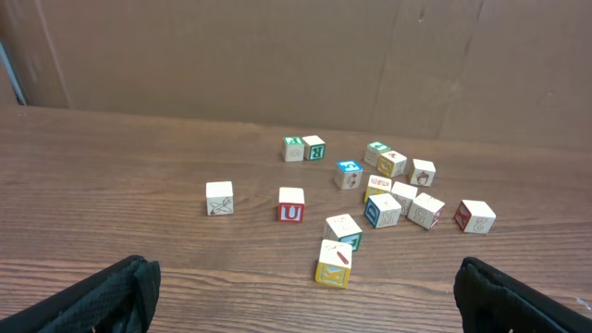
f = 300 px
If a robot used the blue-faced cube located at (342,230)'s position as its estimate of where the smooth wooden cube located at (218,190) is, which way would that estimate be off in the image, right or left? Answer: right
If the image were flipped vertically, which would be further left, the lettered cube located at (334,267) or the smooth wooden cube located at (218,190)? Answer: the smooth wooden cube
